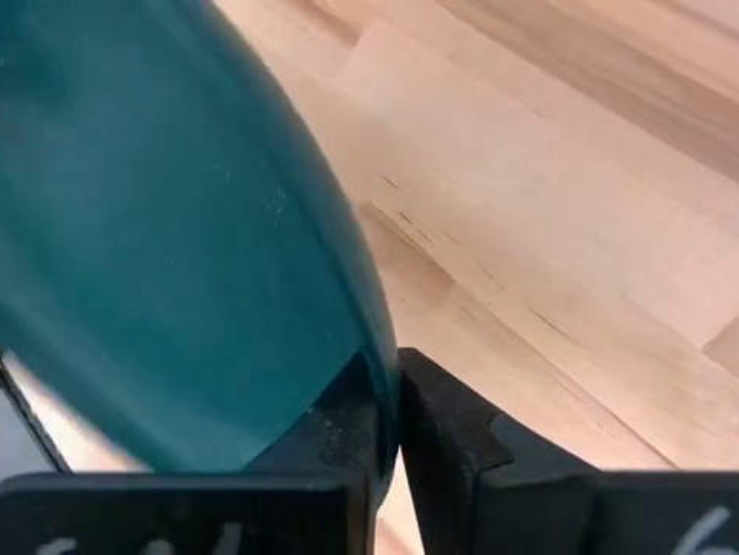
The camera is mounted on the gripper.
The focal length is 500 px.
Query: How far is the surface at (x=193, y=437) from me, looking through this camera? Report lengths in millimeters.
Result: 149 millimeters.
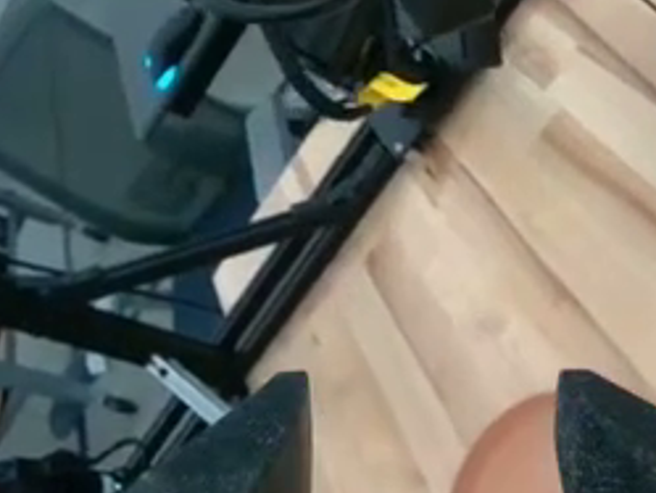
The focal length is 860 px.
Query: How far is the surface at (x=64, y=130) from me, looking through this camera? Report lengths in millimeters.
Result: 1840 millimeters.
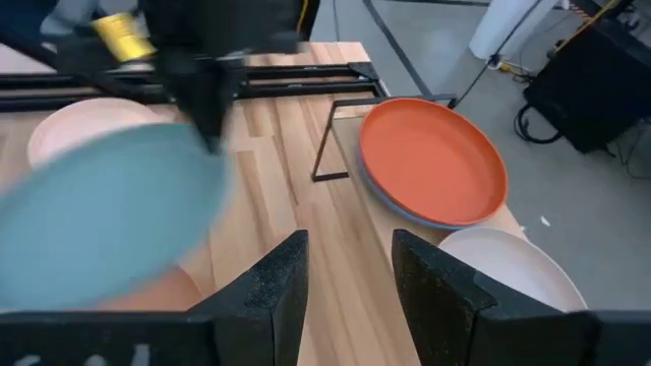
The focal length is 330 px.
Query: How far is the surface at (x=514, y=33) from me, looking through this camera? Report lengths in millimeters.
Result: 2470 millimeters.
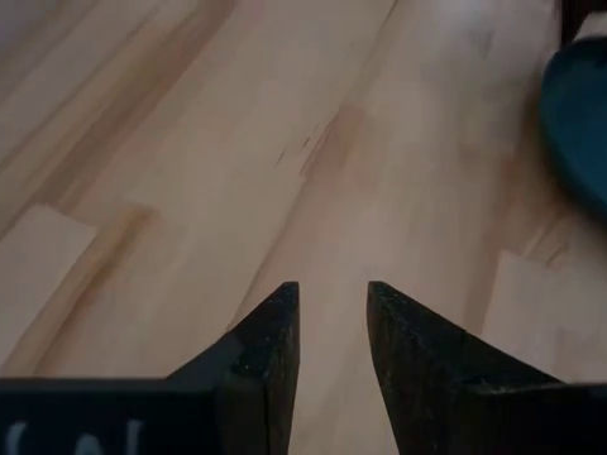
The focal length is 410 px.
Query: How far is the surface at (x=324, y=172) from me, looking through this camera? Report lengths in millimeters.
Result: 286 millimeters.
